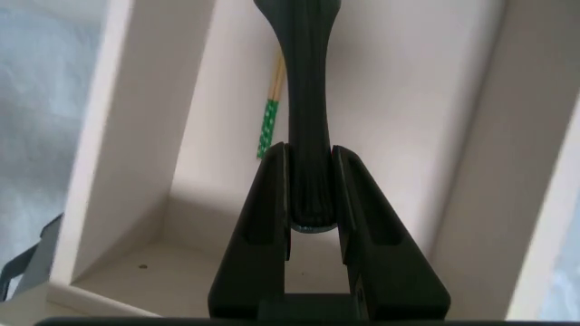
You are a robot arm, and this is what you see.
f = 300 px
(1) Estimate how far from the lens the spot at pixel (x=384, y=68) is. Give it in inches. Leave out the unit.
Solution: 13.6
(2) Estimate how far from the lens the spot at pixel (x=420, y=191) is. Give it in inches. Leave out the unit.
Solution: 13.7
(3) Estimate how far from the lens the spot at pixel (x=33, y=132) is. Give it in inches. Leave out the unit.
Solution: 32.7
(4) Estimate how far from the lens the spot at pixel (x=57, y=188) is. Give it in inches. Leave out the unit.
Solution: 32.6
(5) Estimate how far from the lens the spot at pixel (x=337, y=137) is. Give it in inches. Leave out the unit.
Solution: 13.9
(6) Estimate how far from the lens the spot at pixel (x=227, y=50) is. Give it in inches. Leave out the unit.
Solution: 13.8
